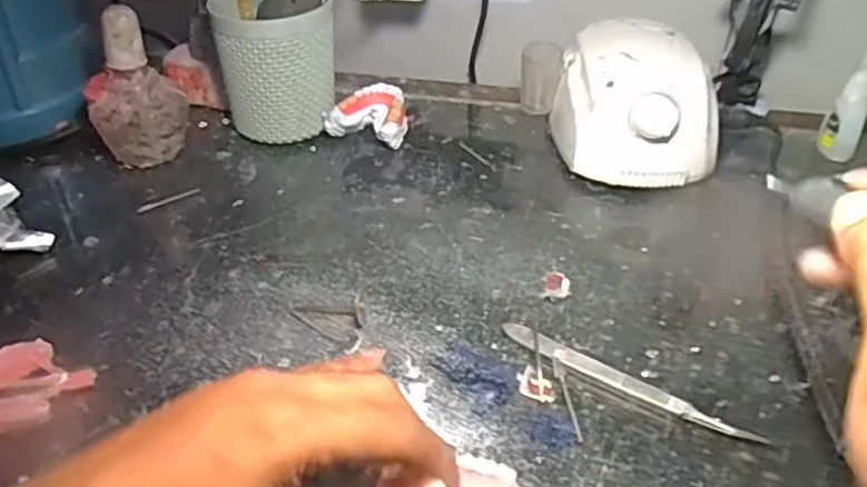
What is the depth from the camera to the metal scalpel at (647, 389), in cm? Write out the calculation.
Edges: (504, 323), (765, 444)
Real size across the line of sight ≈ 15.1 cm
Size in pixels = √((765 − 504)² + (444 − 323)²) = 288 px
Focal length ≈ 710 px
Depth = focal length × real size ÷ size in pixels = 710 × 15.1 ÷ 288 = 37.2 cm
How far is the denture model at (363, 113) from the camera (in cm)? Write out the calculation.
Edges: (323, 119), (408, 119)
Real size across the line of sight ≈ 7.0 cm
Size in pixels = 408 − 323 = 85 px
Depth = focal length × real size ÷ size in pixels = 710 × 7.0 ÷ 85 = 58.5 cm
